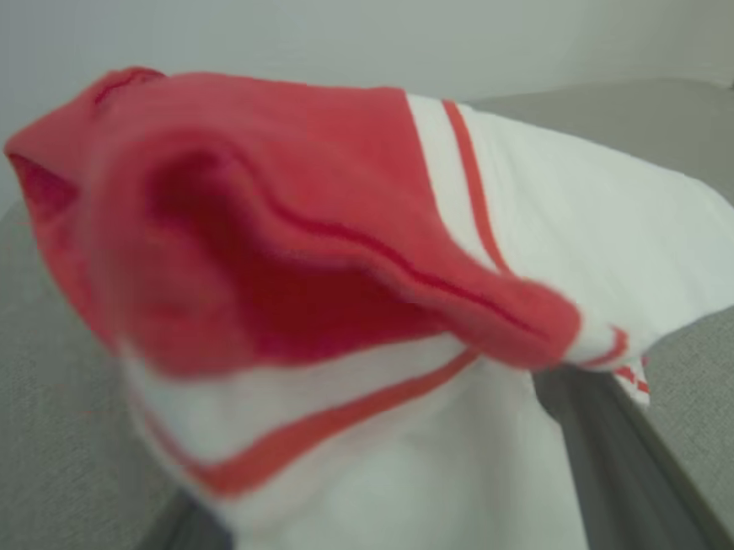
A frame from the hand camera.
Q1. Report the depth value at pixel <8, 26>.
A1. Around 42.5 cm.

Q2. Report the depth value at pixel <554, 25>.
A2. Around 68.6 cm.

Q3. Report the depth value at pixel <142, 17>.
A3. Around 46.7 cm.

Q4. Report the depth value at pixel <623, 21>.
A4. Around 73.6 cm.

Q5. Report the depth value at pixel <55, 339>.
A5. Around 22.9 cm.

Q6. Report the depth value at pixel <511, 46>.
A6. Around 68.6 cm.

